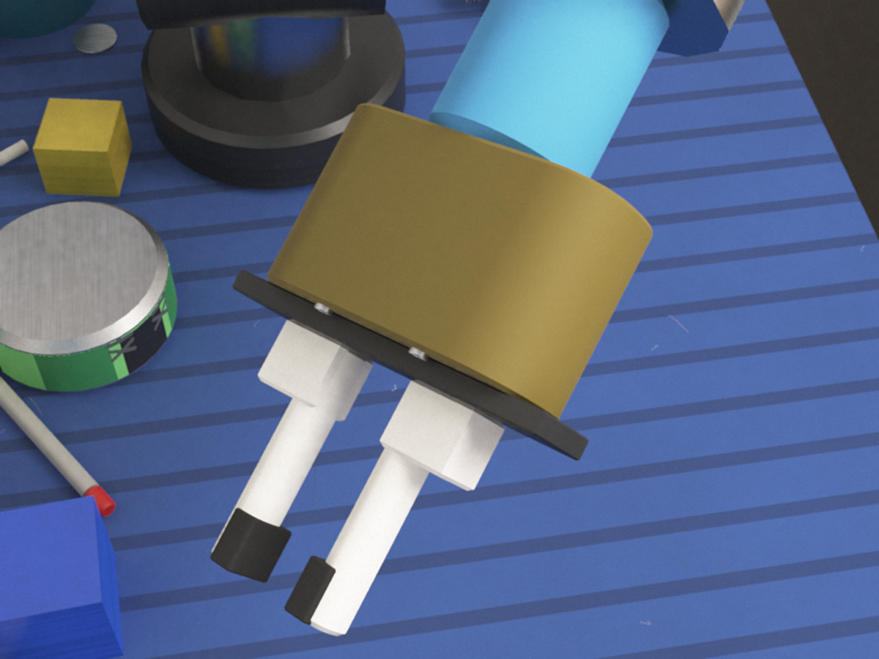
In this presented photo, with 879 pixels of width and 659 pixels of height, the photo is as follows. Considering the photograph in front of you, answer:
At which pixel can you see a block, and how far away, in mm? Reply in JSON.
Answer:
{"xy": [83, 147], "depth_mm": 638}

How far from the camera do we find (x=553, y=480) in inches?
22.33

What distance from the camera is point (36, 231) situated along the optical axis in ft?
1.976

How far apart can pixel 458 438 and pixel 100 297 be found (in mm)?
292

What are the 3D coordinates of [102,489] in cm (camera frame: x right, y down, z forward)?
(-13.6, 6.5, 56.4)

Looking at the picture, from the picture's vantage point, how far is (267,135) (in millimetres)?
639

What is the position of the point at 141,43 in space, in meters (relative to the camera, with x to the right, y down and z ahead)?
(-0.157, -0.150, 0.730)

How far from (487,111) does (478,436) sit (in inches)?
3.13

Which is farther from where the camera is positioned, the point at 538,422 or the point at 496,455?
the point at 496,455

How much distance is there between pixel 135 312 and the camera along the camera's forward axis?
0.577 metres

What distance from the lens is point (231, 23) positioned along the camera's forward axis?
617 mm

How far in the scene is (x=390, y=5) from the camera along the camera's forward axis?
0.750m

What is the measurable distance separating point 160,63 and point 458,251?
380mm

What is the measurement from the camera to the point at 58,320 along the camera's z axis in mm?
572

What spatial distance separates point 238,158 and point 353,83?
0.066 meters

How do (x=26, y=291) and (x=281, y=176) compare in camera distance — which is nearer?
(x=26, y=291)

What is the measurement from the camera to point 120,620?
0.528 m

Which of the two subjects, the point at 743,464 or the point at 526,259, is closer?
the point at 526,259
